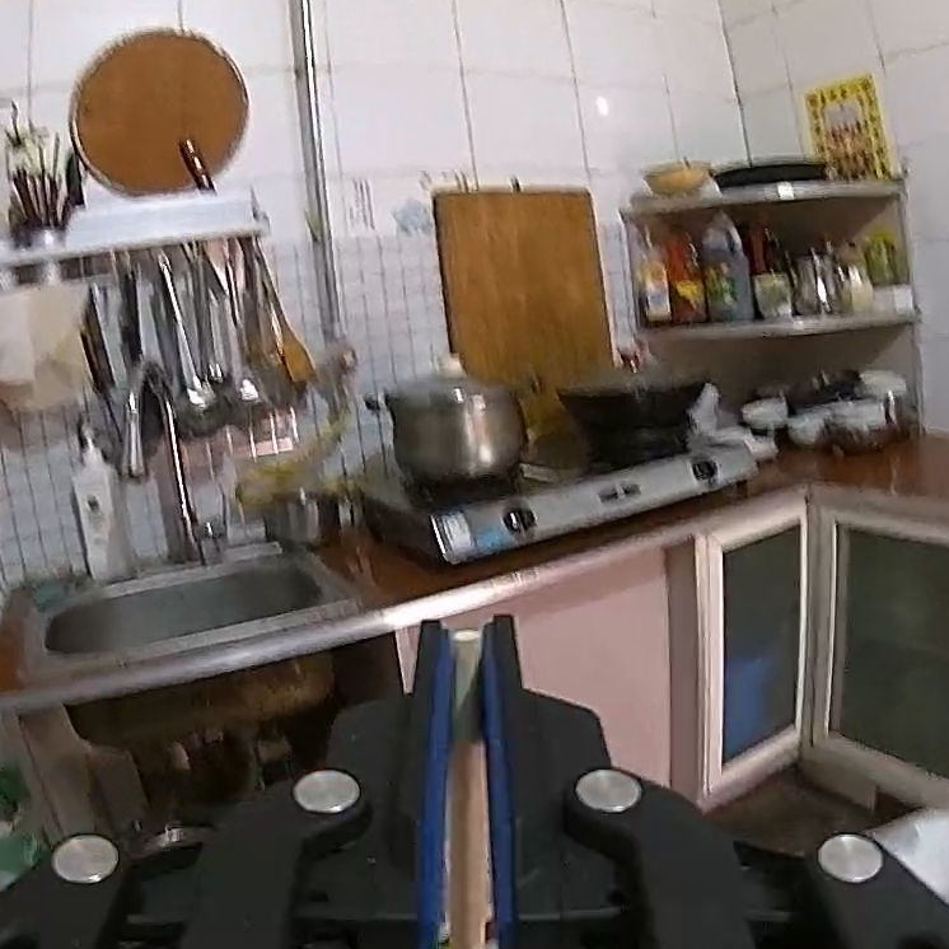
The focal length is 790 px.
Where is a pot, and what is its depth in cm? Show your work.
Location: (461, 429)
Endpoints: (393, 434), (519, 410)
Size in the image = √((519 − 393)² + (434 − 410)²) = 128 px
Actual size ≈ 22.6 cm
Depth = focal length × actual size ÷ size in the image = 790 × 22.6 ÷ 128 = 139.5 cm
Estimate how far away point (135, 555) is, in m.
1.460
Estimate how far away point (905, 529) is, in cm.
128.2
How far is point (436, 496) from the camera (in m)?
1.341
